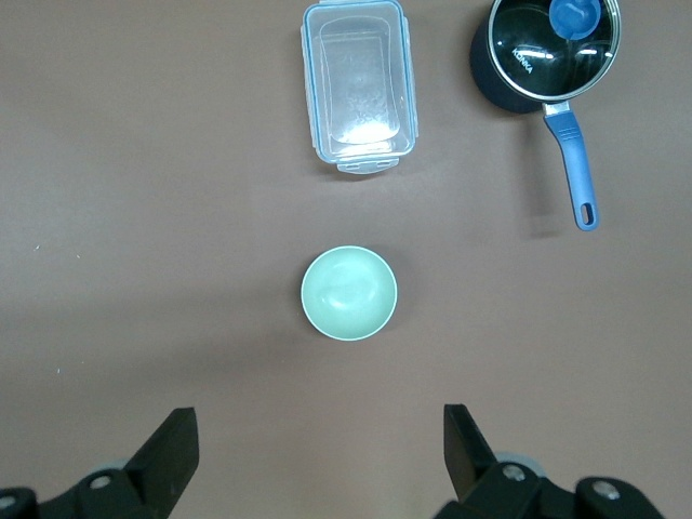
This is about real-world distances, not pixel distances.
The estimated distance from the spot at pixel (91, 410) to the spot at pixel (550, 393) is 0.710 metres.
The spot at pixel (91, 410) has a depth from the camera of 0.634 metres.
The spot at pixel (154, 319) is at a depth of 0.623 metres.
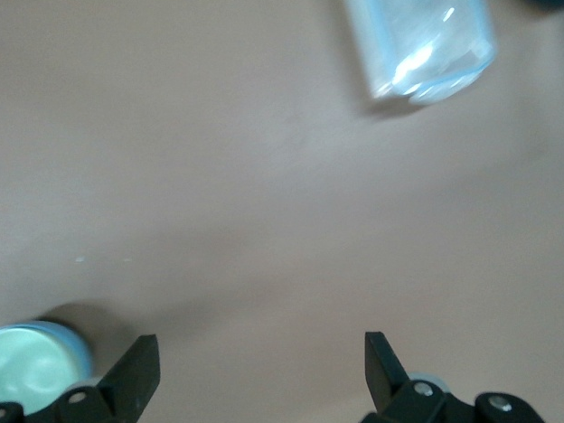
The estimated distance from the spot at pixel (412, 10) to the spot at pixel (336, 407) is 0.530 metres.
The spot at pixel (336, 407) has a depth from the camera of 0.489 metres.
The spot at pixel (488, 245) is at a depth of 0.493 metres.
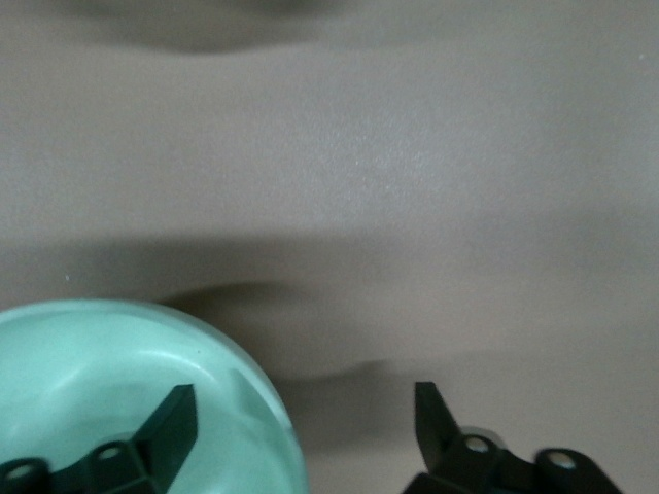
The estimated distance from the spot at pixel (203, 325) to the spot at pixel (113, 389) is 0.051 metres.
The spot at pixel (426, 333) has a depth from the camera of 0.167 metres.
The spot at pixel (203, 325) is at a depth of 0.149 metres.
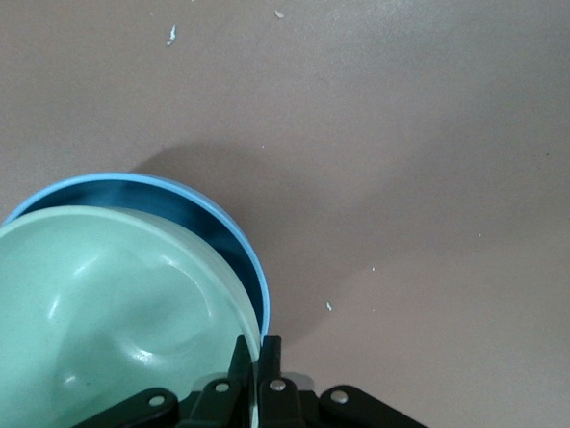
The estimated distance from the spot at pixel (149, 92) to the spot at pixel (213, 152) is 0.047 metres.
The spot at pixel (425, 85) has a depth from the camera of 0.209 metres.
The spot at pixel (213, 152) is at a depth of 0.213 metres.
